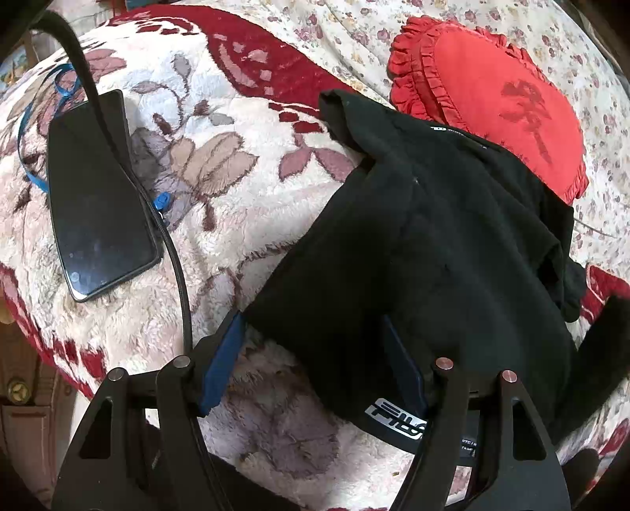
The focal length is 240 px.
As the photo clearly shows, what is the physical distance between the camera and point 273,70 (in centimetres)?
23.0

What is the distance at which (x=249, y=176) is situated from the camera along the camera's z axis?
0.538 feet

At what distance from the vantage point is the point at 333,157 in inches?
7.61

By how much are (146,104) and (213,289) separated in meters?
0.185

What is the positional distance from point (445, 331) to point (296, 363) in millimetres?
83

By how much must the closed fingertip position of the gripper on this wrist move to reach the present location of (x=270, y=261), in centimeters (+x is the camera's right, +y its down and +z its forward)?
(-2.3, -3.3, 0.7)

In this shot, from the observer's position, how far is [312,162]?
18.6 centimetres

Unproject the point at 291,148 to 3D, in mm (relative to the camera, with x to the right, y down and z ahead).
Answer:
(-17, -93, 191)

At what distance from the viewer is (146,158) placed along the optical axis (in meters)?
0.158

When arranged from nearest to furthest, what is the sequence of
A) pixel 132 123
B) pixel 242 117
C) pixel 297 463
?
pixel 297 463, pixel 132 123, pixel 242 117

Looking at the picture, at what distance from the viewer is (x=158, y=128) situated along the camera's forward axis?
163mm

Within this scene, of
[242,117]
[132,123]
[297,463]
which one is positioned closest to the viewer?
[297,463]

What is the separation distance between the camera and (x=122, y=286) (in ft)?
0.400

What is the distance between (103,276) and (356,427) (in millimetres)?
178

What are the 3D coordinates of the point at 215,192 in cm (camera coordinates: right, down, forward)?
(-6.6, -4.5, 15.4)

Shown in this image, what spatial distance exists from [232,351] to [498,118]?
363 millimetres

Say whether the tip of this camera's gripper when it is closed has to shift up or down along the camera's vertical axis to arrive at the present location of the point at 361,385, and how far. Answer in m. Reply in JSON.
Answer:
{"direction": "down", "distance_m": 0.029}

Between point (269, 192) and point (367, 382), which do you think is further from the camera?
point (269, 192)

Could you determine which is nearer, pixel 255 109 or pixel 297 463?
pixel 297 463

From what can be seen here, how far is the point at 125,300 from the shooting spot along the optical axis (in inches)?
4.66

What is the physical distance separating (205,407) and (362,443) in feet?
0.319

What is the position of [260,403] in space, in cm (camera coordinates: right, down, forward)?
(-2.7, 7.6, 10.8)

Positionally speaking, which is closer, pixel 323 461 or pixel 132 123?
pixel 323 461

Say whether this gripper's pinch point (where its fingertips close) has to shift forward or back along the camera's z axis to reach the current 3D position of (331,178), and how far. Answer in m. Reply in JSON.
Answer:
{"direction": "forward", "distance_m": 0.050}

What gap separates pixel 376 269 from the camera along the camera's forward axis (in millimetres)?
126

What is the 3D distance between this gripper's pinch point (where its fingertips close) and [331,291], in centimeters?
2.3

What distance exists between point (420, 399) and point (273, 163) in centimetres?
17.6
